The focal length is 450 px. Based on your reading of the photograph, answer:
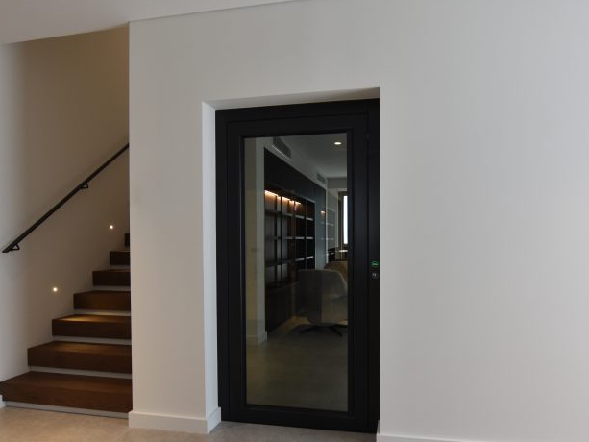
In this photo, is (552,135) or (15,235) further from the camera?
(15,235)

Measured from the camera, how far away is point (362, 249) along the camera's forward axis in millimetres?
3021

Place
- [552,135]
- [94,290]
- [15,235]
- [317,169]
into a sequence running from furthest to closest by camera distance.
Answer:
[94,290] → [15,235] → [317,169] → [552,135]

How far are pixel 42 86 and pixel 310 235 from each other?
289 centimetres

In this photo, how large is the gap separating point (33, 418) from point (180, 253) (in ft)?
5.61

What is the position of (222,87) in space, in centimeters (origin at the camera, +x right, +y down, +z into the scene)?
(-48, -88, 309)

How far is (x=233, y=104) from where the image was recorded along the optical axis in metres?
3.17

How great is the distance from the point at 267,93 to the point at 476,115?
4.27ft

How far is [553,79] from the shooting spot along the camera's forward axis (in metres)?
2.65

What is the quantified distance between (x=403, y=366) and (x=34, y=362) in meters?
3.13

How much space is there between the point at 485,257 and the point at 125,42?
4.72 meters

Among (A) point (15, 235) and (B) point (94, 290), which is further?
(B) point (94, 290)

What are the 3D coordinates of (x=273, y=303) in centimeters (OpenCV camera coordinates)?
(-15, 61, 331)

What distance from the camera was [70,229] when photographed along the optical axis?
4.59 metres

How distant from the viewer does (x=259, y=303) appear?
10.8 ft

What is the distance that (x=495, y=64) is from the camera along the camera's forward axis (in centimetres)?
272

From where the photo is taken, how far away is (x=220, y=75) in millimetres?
3100

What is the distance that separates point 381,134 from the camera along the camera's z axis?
111 inches

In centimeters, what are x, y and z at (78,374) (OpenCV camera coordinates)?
(-180, 129, 376)

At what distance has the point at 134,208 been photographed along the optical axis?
3240 mm

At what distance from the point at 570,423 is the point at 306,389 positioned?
164cm

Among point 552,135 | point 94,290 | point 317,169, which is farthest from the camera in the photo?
point 94,290
